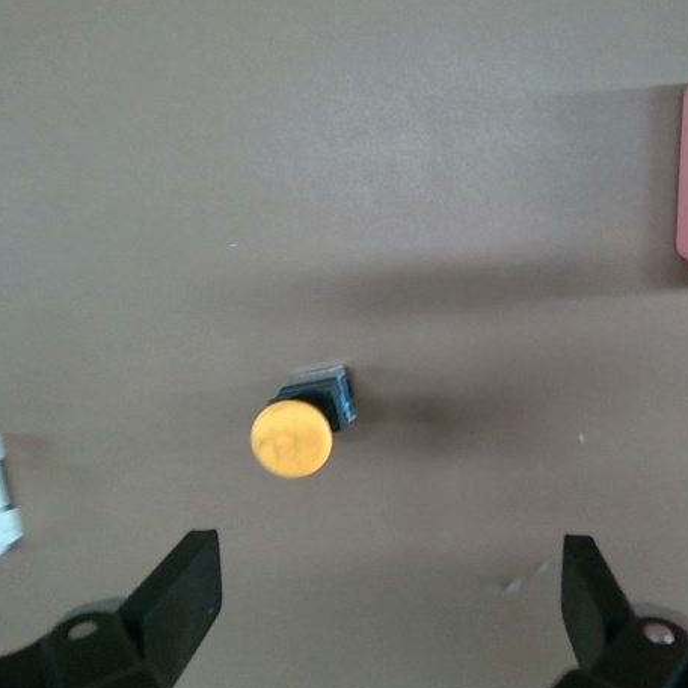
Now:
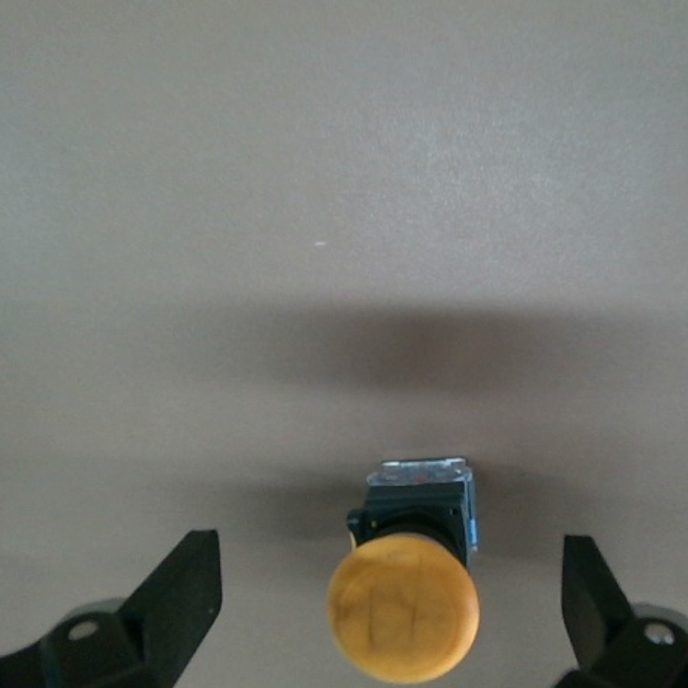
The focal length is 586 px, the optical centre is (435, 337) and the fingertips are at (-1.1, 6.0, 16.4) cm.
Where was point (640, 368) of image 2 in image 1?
[441, 295]
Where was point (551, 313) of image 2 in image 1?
[381, 268]
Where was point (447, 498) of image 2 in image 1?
[325, 386]
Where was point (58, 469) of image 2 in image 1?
[96, 406]
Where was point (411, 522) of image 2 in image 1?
[298, 396]
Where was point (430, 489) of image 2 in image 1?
[317, 382]
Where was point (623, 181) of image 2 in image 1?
[410, 182]
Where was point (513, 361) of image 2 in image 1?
[364, 301]
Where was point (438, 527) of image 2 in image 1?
[315, 399]
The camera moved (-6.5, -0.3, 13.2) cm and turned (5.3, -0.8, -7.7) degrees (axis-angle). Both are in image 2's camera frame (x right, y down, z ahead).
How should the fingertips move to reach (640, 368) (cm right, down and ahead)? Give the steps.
Same point in image 1: (441, 295)
Lens distortion: small
With the camera's turn undone = (441, 295) rotated by (-5.3, 0.8, 7.7) degrees = (451, 351)
Parallax in x = 451 - 640 = -189 px
Pixels from centre = 451 - 435 = 16 px
Depth = (focal length · move right - pixels from centre · move ahead) / parallax = (586 · (-6.5) - 16 · 13.2) / (-189) = (-3809 - 211.2) / (-189) = -4020.2 / (-189) = 21.3 cm
Right of the camera = (x - centre x) · depth / focal length = (640 - 435) · 21.3 / 586 = 7.5 cm
Down from the camera = (y - centre y) · depth / focal length = (368 - 337) · 21.3 / 586 = 1.1 cm
Offset = (right, down, depth) - fingertips = (7.5, 1.1, 21.3) - (-1.1, 6.0, 16.4) = (8.6, -4.9, 4.9) cm
Would closing now pinch that exact spot? no
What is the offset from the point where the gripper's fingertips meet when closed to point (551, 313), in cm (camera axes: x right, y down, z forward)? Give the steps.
Same point in image 1: (381, 268)
Lens distortion: small
With the camera's turn undone = (381, 268) rotated by (-5.3, 0.8, 7.7) degrees = (396, 316)
Parallax in x = 396 - 551 = -155 px
Pixels from centre = 396 - 435 = -39 px
Depth = (focal length · move right - pixels from centre · move ahead) / parallax = (586 · (-6.5) - (-39) · 13.2) / (-155) = (-3809 - (-514.8)) / (-155) = -3294.2 / (-155) = 21.3 cm
Right of the camera = (x - centre x) · depth / focal length = (551 - 435) · 21.3 / 586 = 4.2 cm
Down from the camera = (y - centre y) · depth / focal length = (313 - 337) · 21.3 / 586 = -0.9 cm
Offset = (right, down, depth) - fingertips = (4.2, -0.9, 21.3) - (-1.1, 6.0, 16.4) = (5.3, -6.9, 4.9) cm
Would closing now pinch that exact spot? no
